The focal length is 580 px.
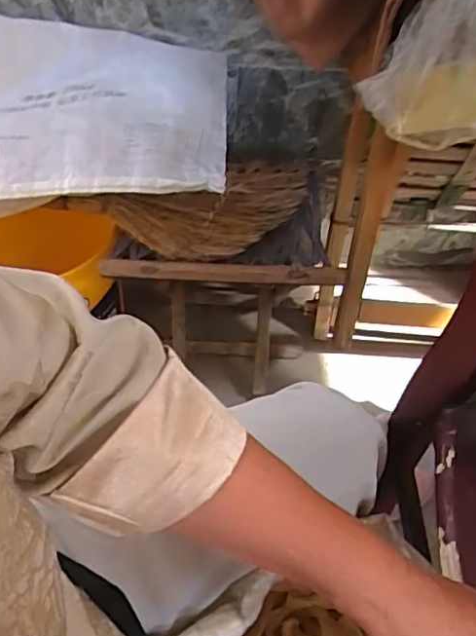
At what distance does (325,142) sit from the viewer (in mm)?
1010

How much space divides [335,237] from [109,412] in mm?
730

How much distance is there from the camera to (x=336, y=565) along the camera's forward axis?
0.28 meters

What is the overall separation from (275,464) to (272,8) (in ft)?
1.99

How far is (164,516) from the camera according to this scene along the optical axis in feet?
0.99

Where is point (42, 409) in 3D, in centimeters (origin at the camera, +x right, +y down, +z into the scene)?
(-9.2, 4.3, 27.2)

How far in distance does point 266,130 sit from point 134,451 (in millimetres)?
809

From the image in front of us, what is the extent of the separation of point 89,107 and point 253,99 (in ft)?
0.96

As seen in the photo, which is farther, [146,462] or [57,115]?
[57,115]

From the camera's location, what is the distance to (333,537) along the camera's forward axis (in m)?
0.29

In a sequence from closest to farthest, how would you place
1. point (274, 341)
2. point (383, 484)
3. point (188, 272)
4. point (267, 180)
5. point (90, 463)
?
point (90, 463), point (383, 484), point (188, 272), point (267, 180), point (274, 341)

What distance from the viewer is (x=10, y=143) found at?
0.76m

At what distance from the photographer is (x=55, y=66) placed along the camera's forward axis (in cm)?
83.6

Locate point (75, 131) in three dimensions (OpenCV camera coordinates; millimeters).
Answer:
(-209, -238, 755)

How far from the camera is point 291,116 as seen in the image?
0.97 m

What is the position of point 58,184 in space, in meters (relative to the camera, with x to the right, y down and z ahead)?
(-0.217, -0.161, 0.712)

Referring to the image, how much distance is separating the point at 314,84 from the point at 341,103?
2.29 inches

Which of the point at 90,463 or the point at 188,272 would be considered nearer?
the point at 90,463

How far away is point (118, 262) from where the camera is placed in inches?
29.62

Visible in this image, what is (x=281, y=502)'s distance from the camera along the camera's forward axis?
296 mm

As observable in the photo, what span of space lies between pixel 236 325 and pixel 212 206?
0.33 metres

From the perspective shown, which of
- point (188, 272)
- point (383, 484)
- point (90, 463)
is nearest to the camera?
point (90, 463)

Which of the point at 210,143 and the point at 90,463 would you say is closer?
the point at 90,463
